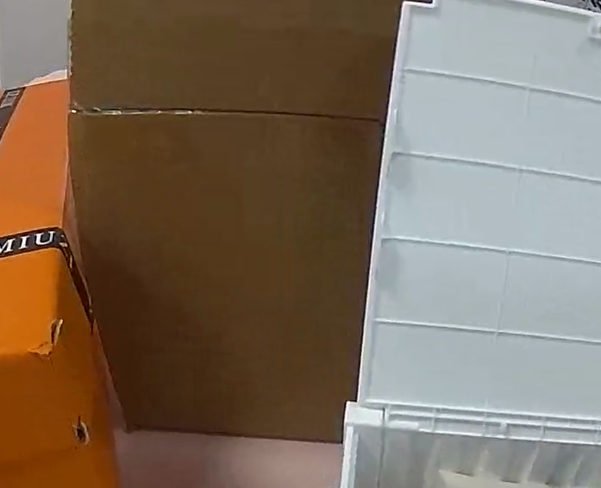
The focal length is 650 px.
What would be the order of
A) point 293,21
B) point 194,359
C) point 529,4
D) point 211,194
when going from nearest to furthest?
1. point 529,4
2. point 293,21
3. point 211,194
4. point 194,359

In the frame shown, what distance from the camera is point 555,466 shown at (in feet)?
0.458

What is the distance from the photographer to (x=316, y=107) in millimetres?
185

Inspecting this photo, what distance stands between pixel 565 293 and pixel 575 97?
0.045m

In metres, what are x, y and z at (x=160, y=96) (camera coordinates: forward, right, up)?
(0.188, -0.043, 0.044)

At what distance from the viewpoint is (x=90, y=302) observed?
8.87 inches

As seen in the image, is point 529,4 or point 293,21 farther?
point 293,21

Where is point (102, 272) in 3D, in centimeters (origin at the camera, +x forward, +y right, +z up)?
(22.1, -7.0, -0.8)

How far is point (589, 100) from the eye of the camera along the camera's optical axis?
132 millimetres

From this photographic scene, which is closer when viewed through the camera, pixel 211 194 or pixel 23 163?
pixel 211 194

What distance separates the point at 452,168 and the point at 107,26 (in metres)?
0.112

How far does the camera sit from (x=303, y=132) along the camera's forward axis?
0.189m

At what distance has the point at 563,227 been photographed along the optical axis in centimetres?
13.6

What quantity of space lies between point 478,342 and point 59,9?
1.548 m

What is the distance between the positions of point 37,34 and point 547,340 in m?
1.599

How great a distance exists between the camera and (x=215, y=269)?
21.7cm

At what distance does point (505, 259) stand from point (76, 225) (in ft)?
0.471

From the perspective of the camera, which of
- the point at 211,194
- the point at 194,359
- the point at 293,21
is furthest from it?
the point at 194,359

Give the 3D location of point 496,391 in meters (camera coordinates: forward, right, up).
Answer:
(0.140, 0.044, -0.034)

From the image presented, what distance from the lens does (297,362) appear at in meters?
0.237

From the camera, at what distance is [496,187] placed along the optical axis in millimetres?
137

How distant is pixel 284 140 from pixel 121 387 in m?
0.127
